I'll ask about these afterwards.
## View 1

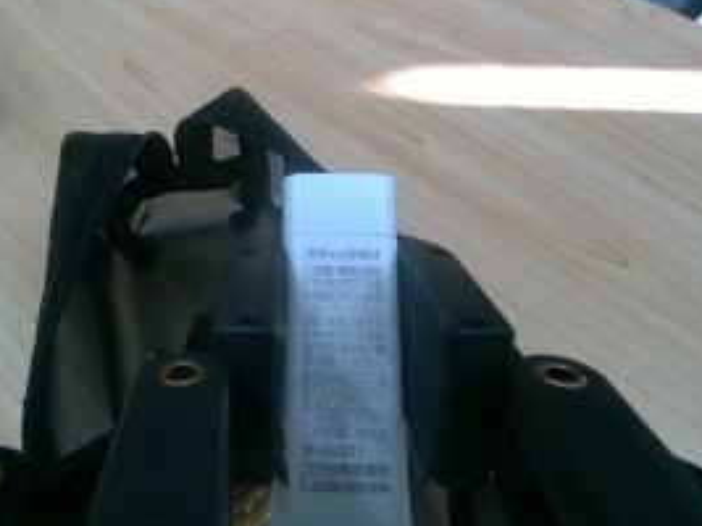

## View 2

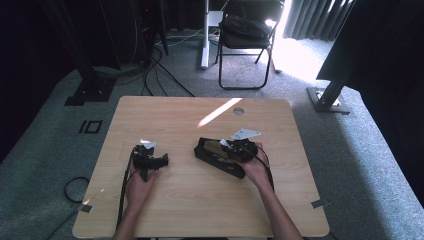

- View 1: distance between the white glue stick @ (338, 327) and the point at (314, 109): 0.196 m
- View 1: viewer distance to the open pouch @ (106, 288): 0.201 m
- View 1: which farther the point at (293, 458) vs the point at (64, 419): the point at (64, 419)
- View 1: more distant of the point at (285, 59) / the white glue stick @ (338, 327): the point at (285, 59)
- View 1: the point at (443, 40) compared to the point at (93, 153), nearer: the point at (93, 153)
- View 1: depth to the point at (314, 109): 0.272 m
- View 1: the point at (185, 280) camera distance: 0.208 m
